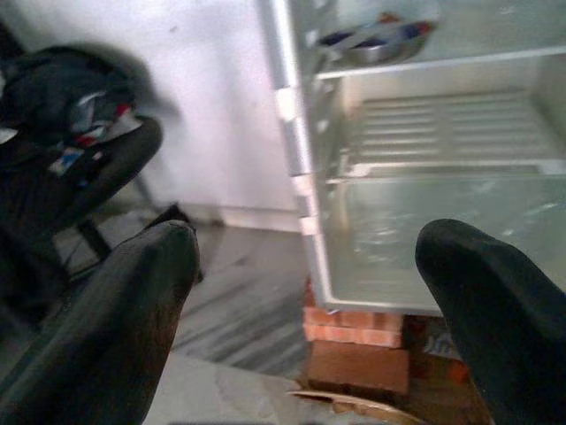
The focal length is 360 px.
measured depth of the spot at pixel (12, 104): 32.3 in.
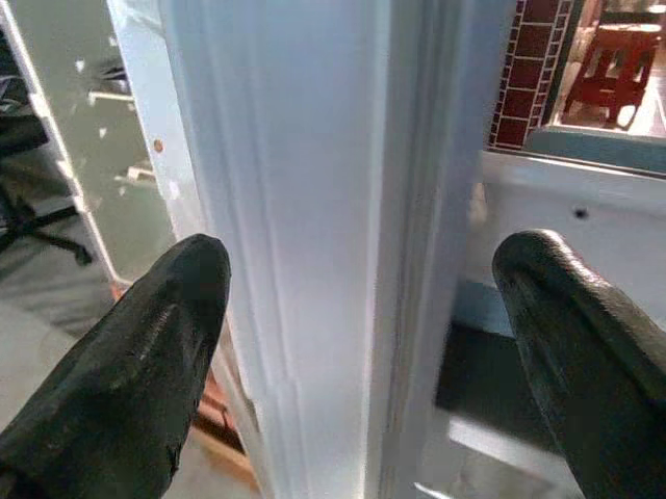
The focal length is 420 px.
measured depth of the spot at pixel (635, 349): 2.4 in.
